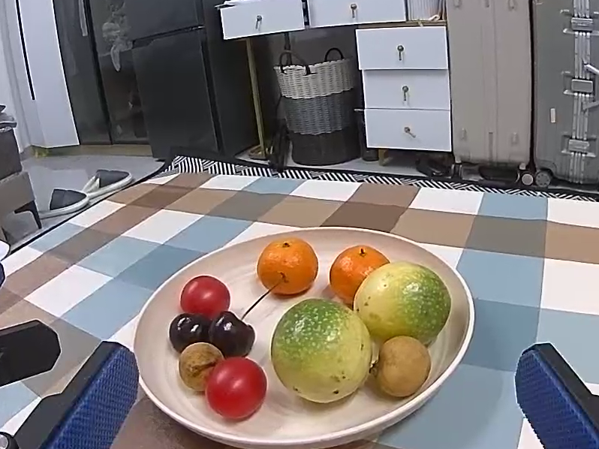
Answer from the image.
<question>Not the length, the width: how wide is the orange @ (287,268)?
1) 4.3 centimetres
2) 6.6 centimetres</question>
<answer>1)</answer>
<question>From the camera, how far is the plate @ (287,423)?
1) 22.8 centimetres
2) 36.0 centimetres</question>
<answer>1)</answer>
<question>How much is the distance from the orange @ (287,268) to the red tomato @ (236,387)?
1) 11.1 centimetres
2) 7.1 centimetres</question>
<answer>1)</answer>
